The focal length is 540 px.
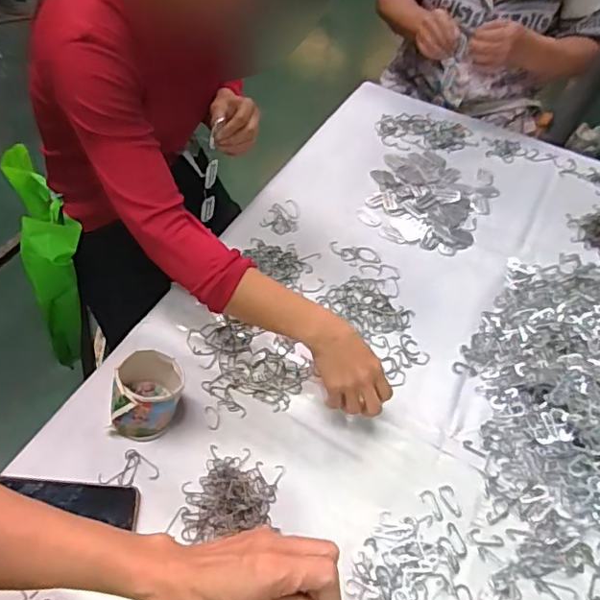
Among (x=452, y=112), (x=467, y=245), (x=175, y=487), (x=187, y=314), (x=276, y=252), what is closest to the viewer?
(x=175, y=487)

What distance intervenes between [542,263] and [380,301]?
304 millimetres

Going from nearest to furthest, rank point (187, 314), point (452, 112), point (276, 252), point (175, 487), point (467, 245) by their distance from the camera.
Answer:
point (175, 487) < point (187, 314) < point (276, 252) < point (467, 245) < point (452, 112)

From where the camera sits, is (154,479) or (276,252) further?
(276,252)

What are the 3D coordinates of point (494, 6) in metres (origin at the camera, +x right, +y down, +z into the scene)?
(0.405, -0.634, 1.280)

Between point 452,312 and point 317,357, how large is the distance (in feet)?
0.99

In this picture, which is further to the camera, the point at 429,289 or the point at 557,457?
the point at 429,289

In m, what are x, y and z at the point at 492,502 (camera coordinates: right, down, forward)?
(0.222, 0.241, 0.691)

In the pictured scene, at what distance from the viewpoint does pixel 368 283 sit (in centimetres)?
89.9

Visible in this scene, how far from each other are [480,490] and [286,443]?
0.776 ft

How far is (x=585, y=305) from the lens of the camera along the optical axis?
919 millimetres

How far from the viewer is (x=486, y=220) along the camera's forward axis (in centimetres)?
105.4

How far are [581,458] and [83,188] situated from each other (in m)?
0.79

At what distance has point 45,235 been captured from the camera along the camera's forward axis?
823 millimetres

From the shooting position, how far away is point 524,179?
1.17 metres

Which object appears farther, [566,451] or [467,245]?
[467,245]

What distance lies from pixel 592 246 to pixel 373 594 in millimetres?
736

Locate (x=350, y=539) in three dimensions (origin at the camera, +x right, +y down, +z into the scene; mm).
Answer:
(52, 268, 624)

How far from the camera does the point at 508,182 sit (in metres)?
1.15

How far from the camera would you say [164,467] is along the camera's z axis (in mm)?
636

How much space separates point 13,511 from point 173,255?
35.6 cm

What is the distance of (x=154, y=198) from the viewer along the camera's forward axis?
64.1 centimetres

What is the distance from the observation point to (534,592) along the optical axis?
2.074 ft
